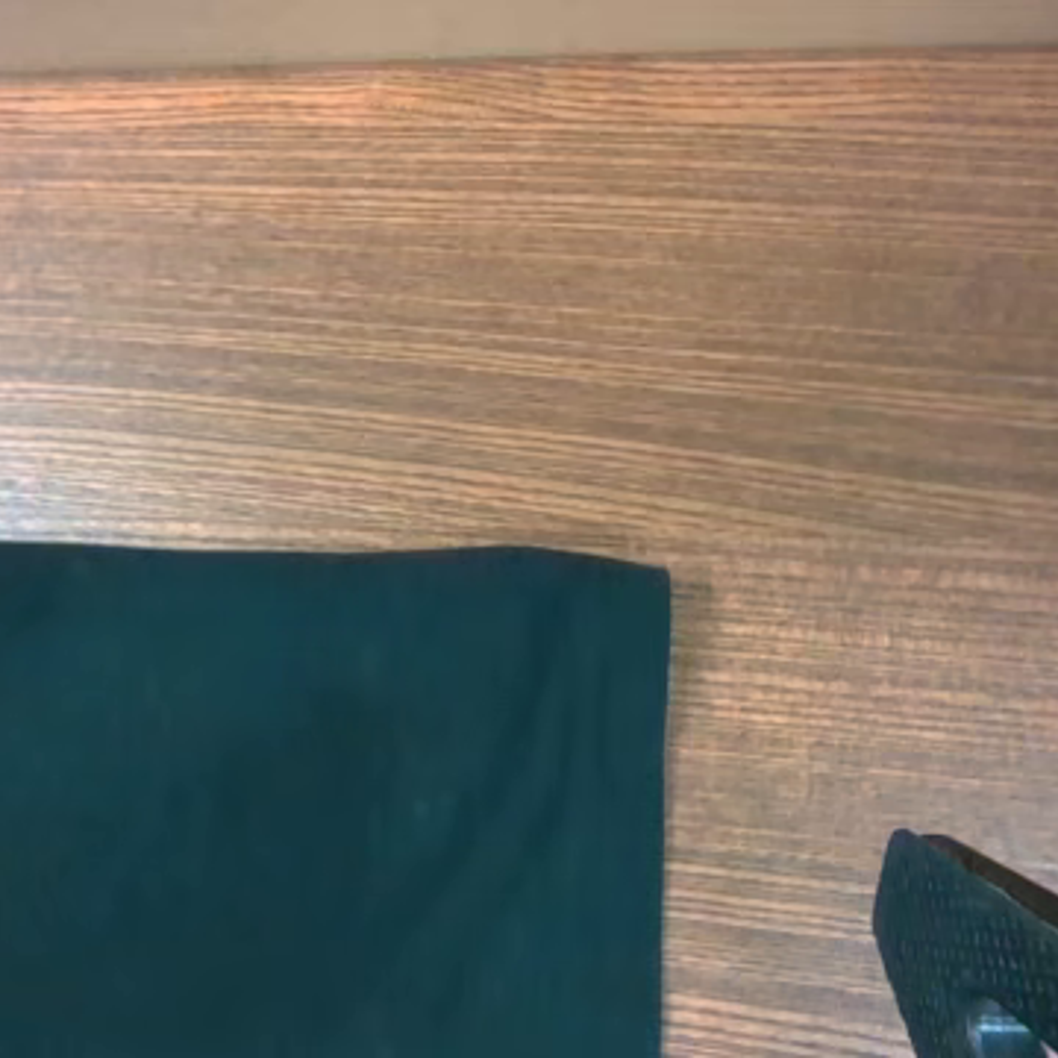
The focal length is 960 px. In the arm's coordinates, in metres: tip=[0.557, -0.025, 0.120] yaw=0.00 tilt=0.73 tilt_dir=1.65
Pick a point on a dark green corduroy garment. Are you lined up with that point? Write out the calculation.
Dark green corduroy garment: at (292, 762)
Where the gripper would land if lowered vertically: (488, 843)
Error right in the image: about -0.046 m
Error up in the image: about 0.018 m
Image right, in the arm's axes = (cos(yaw), sin(yaw)) = (cos(0.00), sin(0.00)) = (1.000, 0.000)
Image up, in the arm's axes = (-sin(yaw), cos(yaw)) = (0.000, 1.000)
Move = error right * image right + error up * image up = -0.046 * (1.000, 0.000) + 0.018 * (0.000, 1.000) = (-0.046, 0.018) m
Target = tip + move = (0.557, -0.025) + (-0.046, 0.018) = (0.511, -0.007) m
Distance to move = sqrt((-0.046)^2 + 0.018^2) = 0.049 m
Lined up (within 0.02 m)? 0.049 >= 0.02, so no
